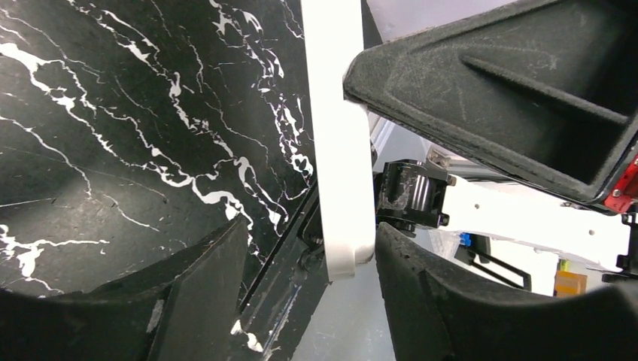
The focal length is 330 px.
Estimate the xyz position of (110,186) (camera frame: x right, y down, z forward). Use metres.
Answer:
(-0.156, 0.002, 0.248)

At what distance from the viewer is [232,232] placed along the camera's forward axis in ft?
0.392

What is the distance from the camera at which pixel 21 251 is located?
211 millimetres

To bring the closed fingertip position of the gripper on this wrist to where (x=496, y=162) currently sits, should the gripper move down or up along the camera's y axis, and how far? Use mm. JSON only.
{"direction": "up", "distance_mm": 25}

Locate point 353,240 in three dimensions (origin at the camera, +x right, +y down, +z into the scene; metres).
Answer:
(0.014, 0.020, 0.115)

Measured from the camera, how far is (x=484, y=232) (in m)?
0.359

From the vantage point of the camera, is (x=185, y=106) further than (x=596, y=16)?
Yes

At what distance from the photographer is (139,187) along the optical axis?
0.264 m

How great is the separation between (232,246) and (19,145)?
0.622 feet

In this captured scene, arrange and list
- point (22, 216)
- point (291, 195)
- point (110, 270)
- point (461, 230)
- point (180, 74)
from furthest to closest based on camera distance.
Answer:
1. point (291, 195)
2. point (461, 230)
3. point (180, 74)
4. point (110, 270)
5. point (22, 216)

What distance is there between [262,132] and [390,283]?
0.922 ft

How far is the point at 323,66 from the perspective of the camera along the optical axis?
102 mm

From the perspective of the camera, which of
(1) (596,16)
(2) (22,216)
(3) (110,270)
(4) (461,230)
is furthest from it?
(4) (461,230)

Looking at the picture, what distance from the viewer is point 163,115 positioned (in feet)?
0.898

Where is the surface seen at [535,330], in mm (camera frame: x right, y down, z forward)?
(29, 19, 42)

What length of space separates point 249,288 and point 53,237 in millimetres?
194

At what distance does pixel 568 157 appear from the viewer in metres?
0.103

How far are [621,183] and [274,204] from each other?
1.043 feet

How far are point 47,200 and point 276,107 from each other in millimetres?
228

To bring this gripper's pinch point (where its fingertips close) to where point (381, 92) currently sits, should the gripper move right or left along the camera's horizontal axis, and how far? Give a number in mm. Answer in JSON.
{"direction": "right", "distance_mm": 24}

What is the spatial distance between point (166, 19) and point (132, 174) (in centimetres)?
13.2

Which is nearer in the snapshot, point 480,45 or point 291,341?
point 480,45

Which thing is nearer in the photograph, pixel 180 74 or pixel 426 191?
pixel 180 74

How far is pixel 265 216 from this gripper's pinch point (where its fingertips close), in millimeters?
229

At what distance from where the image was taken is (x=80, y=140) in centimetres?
23.0

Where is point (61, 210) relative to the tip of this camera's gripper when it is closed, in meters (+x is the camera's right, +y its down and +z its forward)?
(-0.174, 0.001, 0.076)

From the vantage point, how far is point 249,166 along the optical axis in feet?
1.141
